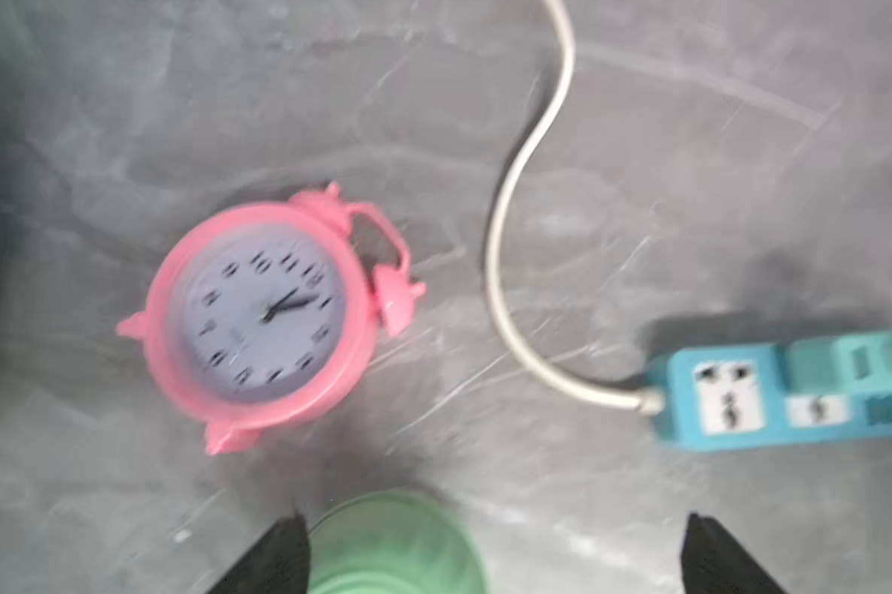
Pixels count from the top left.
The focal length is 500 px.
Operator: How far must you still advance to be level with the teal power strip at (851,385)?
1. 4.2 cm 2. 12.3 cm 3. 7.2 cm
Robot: 2.
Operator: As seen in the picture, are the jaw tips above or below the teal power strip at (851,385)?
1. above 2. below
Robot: 2.
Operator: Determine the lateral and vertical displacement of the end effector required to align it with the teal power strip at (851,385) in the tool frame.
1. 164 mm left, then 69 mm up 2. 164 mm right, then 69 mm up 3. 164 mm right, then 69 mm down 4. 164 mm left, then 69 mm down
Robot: 3.
